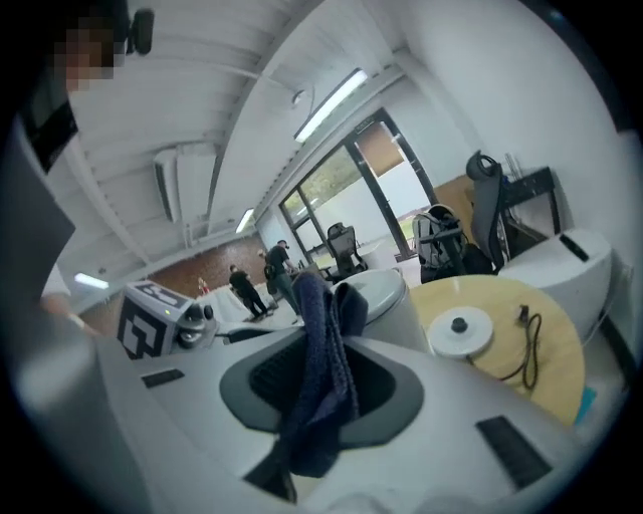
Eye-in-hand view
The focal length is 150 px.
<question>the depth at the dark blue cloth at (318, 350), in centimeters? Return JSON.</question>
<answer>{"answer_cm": 8.2}</answer>
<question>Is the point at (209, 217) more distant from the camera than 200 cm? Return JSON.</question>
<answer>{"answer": true}</answer>
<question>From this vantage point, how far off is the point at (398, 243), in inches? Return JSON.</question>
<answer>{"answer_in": 104.6}</answer>
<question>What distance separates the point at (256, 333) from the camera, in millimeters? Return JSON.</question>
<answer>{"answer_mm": 171}</answer>
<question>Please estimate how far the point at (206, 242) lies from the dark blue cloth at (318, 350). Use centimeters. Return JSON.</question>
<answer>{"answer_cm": 510.6}</answer>
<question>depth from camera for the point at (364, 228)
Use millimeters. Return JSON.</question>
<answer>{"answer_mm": 2999}</answer>
